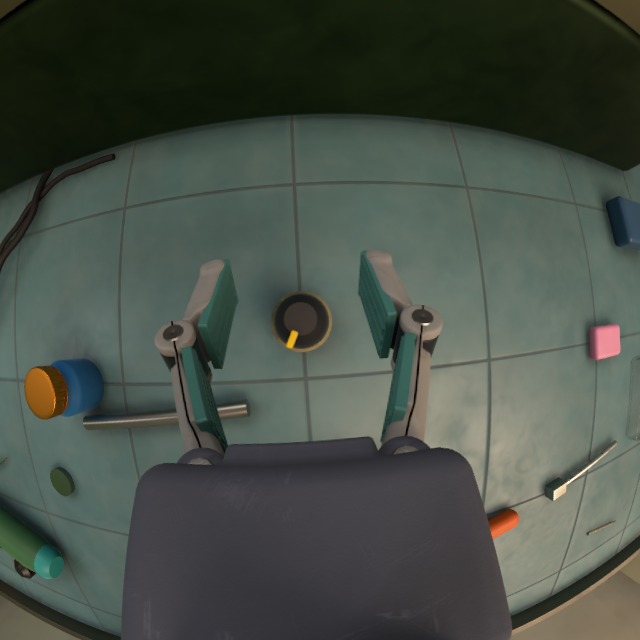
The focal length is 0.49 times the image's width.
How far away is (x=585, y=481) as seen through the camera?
0.28 meters

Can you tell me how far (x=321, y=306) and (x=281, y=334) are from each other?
0.120 ft

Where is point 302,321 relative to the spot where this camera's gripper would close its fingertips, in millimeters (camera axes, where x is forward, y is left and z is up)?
(90, 3, -14)

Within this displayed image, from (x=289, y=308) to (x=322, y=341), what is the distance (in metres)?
0.05

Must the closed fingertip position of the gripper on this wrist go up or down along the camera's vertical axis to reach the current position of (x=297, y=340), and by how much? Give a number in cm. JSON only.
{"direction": "down", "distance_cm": 2.8}

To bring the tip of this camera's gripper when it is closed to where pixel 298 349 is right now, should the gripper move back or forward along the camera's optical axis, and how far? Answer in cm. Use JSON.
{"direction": "forward", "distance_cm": 12.8}

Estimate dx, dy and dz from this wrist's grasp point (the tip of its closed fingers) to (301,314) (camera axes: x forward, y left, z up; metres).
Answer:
(0.090, 0.003, -0.009)

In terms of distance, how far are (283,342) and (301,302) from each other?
52 mm

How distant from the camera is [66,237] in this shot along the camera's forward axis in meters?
0.26

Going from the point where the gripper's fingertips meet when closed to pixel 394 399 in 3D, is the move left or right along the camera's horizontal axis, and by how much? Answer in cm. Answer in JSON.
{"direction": "right", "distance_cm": 3.0}

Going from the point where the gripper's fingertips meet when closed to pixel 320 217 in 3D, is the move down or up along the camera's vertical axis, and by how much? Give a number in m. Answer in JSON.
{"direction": "up", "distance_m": 0.081}

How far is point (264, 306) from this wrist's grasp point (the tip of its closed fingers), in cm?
14.0

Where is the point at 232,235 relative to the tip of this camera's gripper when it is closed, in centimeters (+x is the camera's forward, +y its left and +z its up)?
(13.7, 7.0, 6.5)

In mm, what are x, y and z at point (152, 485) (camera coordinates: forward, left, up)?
(49, 32, -32)

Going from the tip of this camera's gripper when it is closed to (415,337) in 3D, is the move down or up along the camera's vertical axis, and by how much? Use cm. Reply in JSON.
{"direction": "down", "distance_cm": 1.8}

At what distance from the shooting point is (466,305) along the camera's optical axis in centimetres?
27.9

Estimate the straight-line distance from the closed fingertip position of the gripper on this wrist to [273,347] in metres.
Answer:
0.14

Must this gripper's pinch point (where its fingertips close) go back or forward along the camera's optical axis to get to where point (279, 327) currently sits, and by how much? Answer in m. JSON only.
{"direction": "forward", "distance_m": 0.094}

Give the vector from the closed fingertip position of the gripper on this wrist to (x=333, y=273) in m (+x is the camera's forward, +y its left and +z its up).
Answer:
(0.139, -0.022, 0.028)

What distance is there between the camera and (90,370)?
0.24 m
